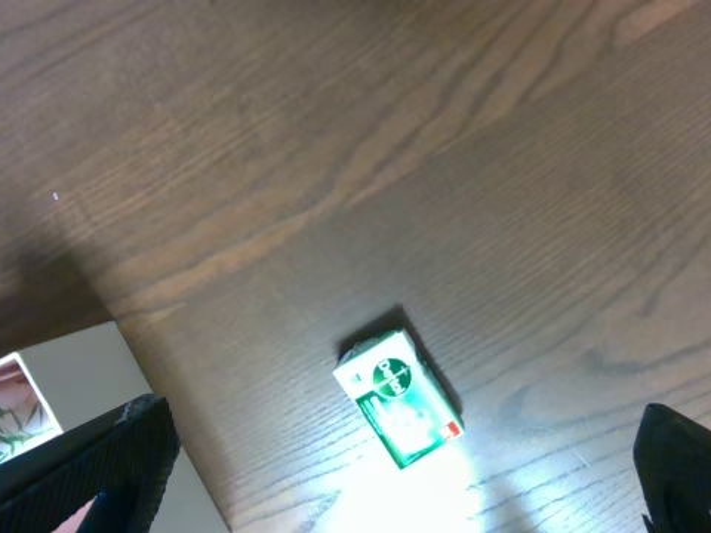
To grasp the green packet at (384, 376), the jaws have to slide left.
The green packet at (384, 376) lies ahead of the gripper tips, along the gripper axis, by 0.194 m.
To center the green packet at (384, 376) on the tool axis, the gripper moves 0.011 m left and 0.135 m down.
